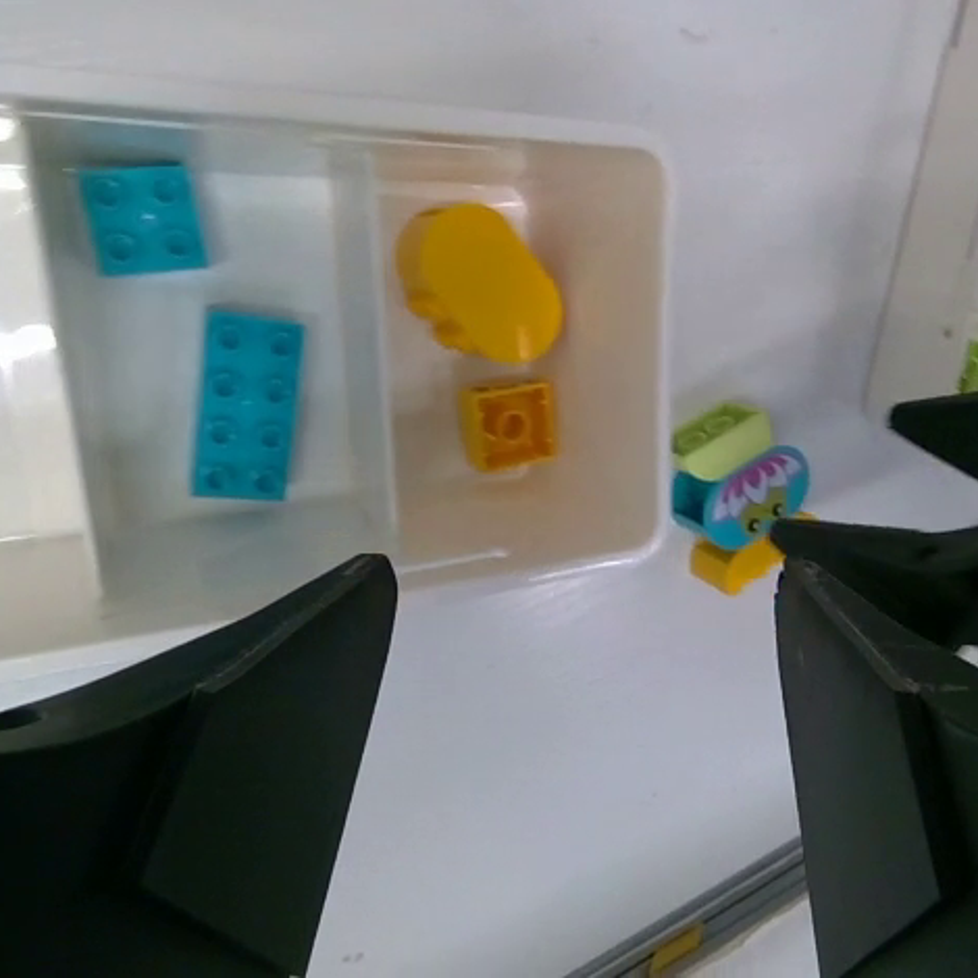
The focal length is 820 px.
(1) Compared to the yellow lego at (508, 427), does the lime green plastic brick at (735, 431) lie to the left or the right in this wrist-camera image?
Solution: Right.
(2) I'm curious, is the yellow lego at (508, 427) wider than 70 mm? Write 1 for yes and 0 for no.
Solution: 0
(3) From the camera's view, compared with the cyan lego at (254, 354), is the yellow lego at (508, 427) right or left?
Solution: Right.
